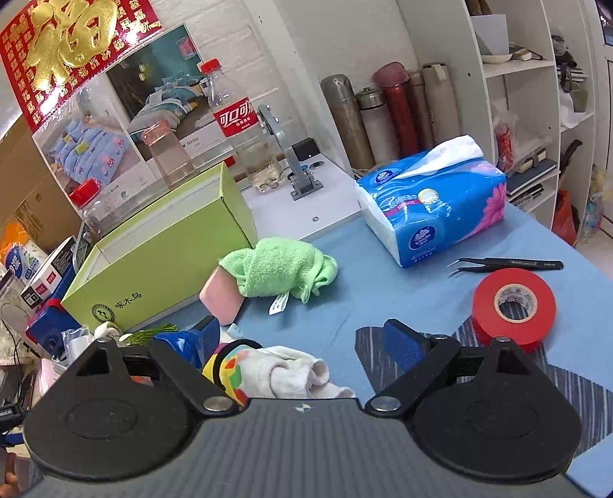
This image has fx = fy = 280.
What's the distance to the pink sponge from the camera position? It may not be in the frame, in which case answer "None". 0.281 m
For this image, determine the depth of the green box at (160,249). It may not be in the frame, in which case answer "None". 0.287 m
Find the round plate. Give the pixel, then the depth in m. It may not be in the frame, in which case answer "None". None
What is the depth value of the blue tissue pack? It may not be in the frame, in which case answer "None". 0.222 m
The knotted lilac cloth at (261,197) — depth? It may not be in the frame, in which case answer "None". None
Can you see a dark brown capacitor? No
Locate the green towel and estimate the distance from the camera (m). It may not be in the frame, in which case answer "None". (280,270), 0.262 m
